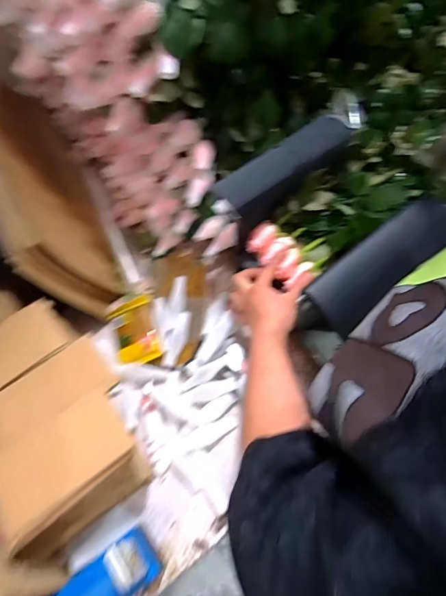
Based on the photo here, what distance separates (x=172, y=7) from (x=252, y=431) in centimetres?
49.2

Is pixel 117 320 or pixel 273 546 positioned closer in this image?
pixel 273 546

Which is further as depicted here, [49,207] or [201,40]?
[49,207]

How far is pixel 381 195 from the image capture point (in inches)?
21.51

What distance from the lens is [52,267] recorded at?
52.4cm

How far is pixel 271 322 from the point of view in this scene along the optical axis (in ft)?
1.593

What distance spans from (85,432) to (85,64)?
0.476 meters

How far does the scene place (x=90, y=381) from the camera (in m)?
0.451

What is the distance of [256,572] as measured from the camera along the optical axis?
0.722 feet

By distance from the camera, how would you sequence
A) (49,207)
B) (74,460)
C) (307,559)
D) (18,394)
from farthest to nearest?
1. (49,207)
2. (18,394)
3. (74,460)
4. (307,559)

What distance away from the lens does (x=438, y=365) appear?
19.9cm

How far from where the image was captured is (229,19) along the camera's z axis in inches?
18.26

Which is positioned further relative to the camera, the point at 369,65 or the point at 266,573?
the point at 369,65

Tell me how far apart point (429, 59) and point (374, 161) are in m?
0.230

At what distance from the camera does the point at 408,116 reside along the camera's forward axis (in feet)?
2.057

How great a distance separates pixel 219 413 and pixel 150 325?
0.181 meters

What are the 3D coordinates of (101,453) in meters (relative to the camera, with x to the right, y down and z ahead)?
(-0.129, 0.165, 0.405)

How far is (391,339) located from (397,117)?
0.536 metres

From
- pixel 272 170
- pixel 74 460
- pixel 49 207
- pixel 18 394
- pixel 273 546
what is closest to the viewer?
pixel 273 546

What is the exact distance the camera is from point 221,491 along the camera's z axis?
522 millimetres

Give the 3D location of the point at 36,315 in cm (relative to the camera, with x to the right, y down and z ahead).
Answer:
(-24.6, 2.3, 50.1)

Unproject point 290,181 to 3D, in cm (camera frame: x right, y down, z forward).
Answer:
(9.4, -16.3, 53.2)

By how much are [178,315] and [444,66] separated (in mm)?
643
